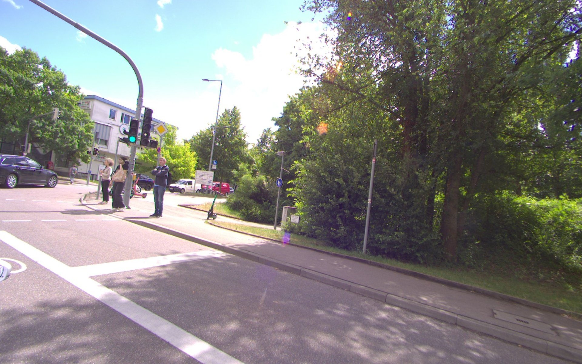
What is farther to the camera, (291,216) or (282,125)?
(282,125)

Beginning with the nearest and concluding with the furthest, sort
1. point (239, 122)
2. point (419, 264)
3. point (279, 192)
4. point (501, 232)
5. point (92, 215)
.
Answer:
point (419, 264)
point (92, 215)
point (501, 232)
point (279, 192)
point (239, 122)

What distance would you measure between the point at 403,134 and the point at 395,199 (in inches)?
112

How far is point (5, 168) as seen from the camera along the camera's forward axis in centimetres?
1289

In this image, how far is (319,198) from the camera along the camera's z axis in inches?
350

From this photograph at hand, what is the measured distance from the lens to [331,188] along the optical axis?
912 cm

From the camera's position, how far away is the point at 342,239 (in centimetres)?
892

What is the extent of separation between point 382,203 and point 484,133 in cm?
298

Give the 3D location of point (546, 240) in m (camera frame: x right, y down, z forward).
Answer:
(8.29, 1.60, 9.78)

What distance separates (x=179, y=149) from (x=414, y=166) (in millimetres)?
44707

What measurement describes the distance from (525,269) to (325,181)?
262 inches

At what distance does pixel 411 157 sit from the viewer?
27.4 ft

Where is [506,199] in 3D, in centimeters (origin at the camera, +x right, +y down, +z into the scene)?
(894, 39, 1246)

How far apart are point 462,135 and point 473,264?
3592 millimetres

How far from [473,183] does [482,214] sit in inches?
127

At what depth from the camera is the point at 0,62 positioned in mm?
29493

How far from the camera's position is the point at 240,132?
2859 cm

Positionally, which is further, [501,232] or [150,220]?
[501,232]

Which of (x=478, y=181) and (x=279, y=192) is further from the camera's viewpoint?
(x=279, y=192)

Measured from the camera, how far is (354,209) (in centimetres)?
906

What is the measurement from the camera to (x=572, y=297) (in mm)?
6789

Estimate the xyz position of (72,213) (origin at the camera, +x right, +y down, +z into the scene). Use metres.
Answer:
(-6.47, 0.66, 8.79)

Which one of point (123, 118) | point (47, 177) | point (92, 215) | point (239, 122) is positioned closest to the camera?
point (92, 215)
